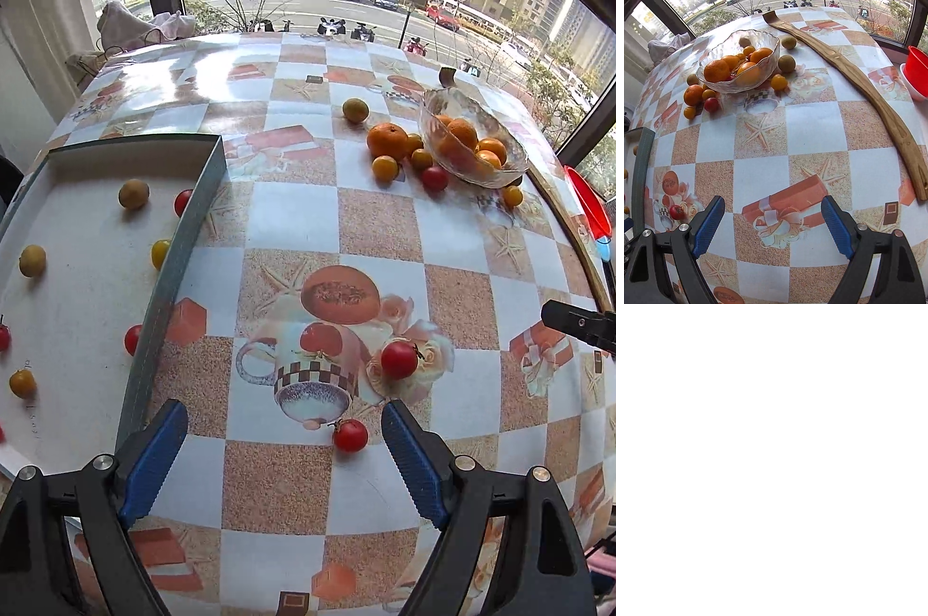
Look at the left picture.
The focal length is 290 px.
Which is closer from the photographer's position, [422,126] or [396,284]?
[396,284]

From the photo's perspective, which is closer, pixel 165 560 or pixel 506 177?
pixel 165 560

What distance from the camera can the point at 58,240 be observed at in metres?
0.18

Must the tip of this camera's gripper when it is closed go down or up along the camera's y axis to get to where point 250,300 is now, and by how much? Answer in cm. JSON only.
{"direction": "up", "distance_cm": 4.7}

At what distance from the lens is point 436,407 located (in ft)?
0.58

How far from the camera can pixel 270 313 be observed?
186 millimetres

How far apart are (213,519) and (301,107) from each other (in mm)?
370

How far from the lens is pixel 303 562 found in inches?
5.31

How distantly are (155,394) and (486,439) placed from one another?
235 millimetres

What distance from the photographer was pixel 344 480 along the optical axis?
0.516 feet

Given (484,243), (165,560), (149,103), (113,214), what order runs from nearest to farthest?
(165,560) < (113,214) < (484,243) < (149,103)

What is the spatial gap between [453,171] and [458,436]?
228 mm

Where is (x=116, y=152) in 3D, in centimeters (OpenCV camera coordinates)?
(-17.3, -14.9, 20.0)

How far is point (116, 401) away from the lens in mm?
154

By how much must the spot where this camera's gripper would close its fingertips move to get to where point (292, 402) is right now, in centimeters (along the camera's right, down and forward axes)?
(0.2, 1.5, 4.2)

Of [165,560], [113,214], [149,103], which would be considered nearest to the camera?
[165,560]

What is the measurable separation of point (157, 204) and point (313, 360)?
17.2 cm

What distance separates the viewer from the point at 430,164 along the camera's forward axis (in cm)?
22.9

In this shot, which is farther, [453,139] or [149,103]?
[149,103]

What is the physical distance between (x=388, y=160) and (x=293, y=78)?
0.634ft

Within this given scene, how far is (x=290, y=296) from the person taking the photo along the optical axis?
0.625 feet

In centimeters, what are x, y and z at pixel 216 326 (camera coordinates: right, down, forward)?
(-5.8, 1.2, 18.0)

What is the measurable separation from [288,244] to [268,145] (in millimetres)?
110

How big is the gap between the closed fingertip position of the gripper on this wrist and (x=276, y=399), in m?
0.04

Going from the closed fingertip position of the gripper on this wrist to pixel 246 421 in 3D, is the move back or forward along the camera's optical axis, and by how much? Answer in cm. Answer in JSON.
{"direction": "forward", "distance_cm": 3.6}

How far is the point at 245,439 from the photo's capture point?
161 mm

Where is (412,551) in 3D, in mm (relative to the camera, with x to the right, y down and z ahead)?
(78, 166, 140)
